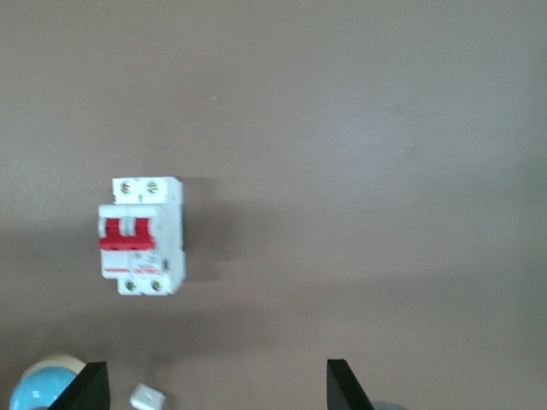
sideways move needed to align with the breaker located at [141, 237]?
For the breaker located at [141, 237]: 0.047 m to the left.

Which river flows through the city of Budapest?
The Danube flows through Budapest.

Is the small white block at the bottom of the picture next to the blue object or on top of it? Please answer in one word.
Next

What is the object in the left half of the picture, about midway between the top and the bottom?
A white circuit breaker

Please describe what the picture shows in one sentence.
A white circuit breaker with a red switch rests on a plain brownish-grey surface, with a rounded blue object, a small white block and the dark tips of a gripper along the bottom edge.

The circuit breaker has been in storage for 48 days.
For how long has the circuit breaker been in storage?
48 days

